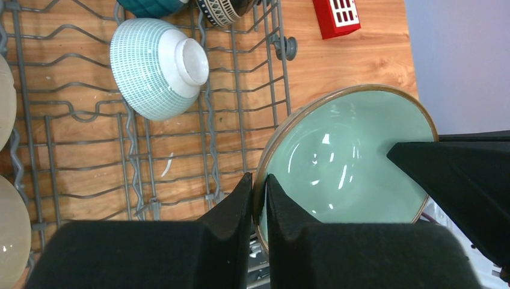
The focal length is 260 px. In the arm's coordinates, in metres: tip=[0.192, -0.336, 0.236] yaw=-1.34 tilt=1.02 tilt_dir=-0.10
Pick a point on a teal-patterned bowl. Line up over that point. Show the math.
Teal-patterned bowl: pixel (158, 58)
Where the gripper would land: (182, 168)
Gap right in the image ≈ -0.046 m
Gap up in the image ≈ 0.107 m
Image right, in the arm's axes = (cos(yaw), sin(yaw)) = (cos(-1.34), sin(-1.34)) = (0.229, -0.973)
Image up, in the arm's axes = (-sin(yaw), cos(yaw)) = (0.973, 0.229)
Move = gap right × image right + gap up × image up = -0.046 × (0.229, -0.973) + 0.107 × (0.973, 0.229) = (0.094, 0.069) m
Goal = tip + move = (0.192, -0.336) + (0.094, 0.069) = (0.286, -0.267) m
Length of the move = √(0.094² + 0.069²) = 0.117 m
Already lined up (within 0.02 m)? 0.117 ≥ 0.02, so no
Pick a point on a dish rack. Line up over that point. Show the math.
Dish rack: pixel (91, 153)
Where the gripper would land: (182, 168)
Gap right in the image ≈ -0.107 m
Gap up in the image ≈ 0.018 m
Image right, in the arm's axes = (cos(yaw), sin(yaw)) = (cos(-1.34), sin(-1.34)) = (0.229, -0.973)
Image up, in the arm's axes = (-sin(yaw), cos(yaw)) = (0.973, 0.229)
Move = gap right × image right + gap up × image up = -0.107 × (0.229, -0.973) + 0.018 × (0.973, 0.229) = (-0.007, 0.108) m
Goal = tip + move = (0.192, -0.336) + (-0.007, 0.108) = (0.185, -0.228) m
Length of the move = √((-0.007)² + 0.108²) = 0.108 m
Already lined up (within 0.02 m)? 0.108 ≥ 0.02, so no
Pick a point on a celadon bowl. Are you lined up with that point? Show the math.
Celadon bowl: pixel (328, 147)
Where the gripper would land: (182, 168)
Gap right in the image ≈ 0.053 m
Gap up in the image ≈ 0.021 m
Image right, in the arm's axes = (cos(yaw), sin(yaw)) = (cos(-1.34), sin(-1.34)) = (0.229, -0.973)
Image up, in the arm's axes = (-sin(yaw), cos(yaw)) = (0.973, 0.229)
Move = gap right × image right + gap up × image up = 0.053 × (0.229, -0.973) + 0.021 × (0.973, 0.229) = (0.033, -0.047) m
Goal = tip + move = (0.192, -0.336) + (0.033, -0.047) = (0.225, -0.383) m
Length of the move = √(0.033² + (-0.047)²) = 0.057 m
Lined up (within 0.02 m)? 0.057 ≥ 0.02, so no
